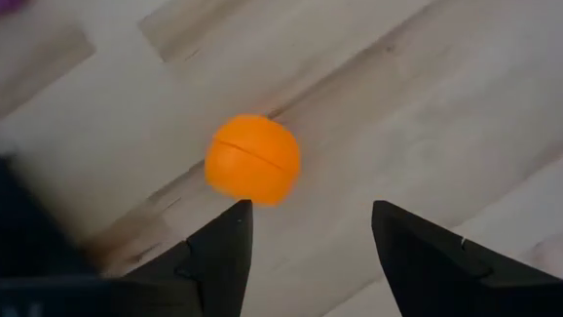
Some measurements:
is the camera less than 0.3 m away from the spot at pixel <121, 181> Yes.
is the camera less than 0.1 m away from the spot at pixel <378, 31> No.
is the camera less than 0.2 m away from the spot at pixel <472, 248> Yes.
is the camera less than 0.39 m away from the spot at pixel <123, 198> Yes.
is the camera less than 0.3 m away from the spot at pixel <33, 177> Yes.
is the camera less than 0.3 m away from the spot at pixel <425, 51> Yes.
